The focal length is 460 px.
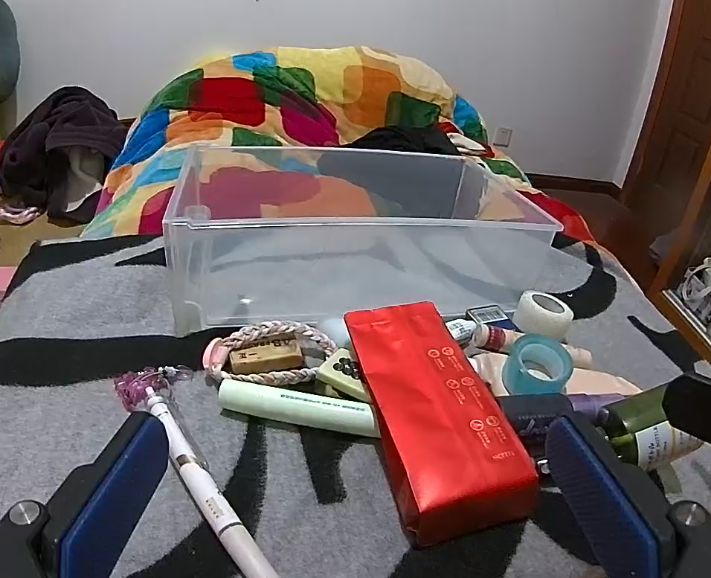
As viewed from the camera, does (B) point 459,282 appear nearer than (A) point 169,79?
Yes

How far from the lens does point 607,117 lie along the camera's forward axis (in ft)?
6.882

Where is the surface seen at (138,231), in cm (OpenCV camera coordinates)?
(-25.5, -6.7, 49.3)

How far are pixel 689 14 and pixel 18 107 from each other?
313.6cm

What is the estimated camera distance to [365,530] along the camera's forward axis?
16.9cm

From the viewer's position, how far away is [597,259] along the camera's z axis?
16.42 inches

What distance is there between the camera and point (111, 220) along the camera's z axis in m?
0.538

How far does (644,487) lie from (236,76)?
3.207 ft

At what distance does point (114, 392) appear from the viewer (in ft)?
0.703

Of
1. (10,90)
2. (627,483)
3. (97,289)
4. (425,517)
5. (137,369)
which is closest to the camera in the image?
(627,483)

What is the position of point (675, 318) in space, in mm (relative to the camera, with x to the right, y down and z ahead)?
(1134, 105, 1331)

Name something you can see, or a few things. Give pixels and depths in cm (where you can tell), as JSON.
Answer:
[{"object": "white pen", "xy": [214, 503], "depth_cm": 16.1}, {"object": "blue tape ring", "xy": [536, 364]}, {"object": "clear plastic bin", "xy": [358, 245]}, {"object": "pale green tube", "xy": [294, 401], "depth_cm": 21.1}, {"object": "bright patchwork duvet", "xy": [298, 103], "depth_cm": 90.2}, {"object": "red packet", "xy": [436, 416], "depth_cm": 19.1}]

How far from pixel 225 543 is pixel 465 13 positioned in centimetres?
202.9

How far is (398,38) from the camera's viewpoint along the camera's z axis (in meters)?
1.678

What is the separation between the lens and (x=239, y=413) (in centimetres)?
21.8

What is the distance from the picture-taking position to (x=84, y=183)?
2.800 feet

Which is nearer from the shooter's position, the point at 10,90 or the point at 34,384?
the point at 34,384

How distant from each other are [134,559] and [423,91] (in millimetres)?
1061
